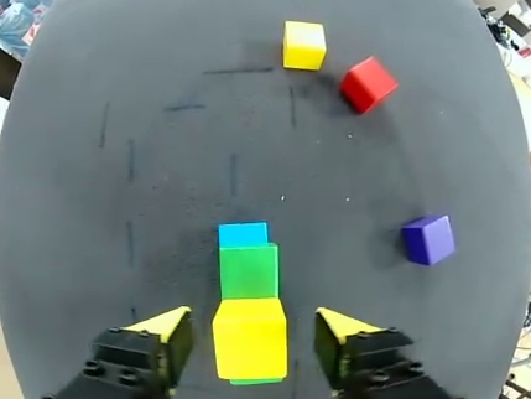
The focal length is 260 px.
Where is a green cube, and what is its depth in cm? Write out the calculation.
Position in the image: (249, 269)
Endpoints: (221, 272), (278, 271)
Size in the image = sqrt((278 - 221)**2 + (272 - 271)**2) = 57 px
Physical size ~ 2.9 cm
Distance from the camera = focal length * physical size / size in the image = 260 * 2.9 / 57 = 13.2 cm
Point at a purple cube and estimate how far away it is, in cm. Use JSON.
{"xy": [428, 238], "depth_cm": 15.6}
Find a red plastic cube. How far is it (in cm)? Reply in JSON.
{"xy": [368, 83], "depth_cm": 16.1}
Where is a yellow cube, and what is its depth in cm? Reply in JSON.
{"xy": [305, 37], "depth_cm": 16.4}
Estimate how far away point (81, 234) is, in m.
0.191
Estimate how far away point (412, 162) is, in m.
0.189
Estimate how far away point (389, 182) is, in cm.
18.9
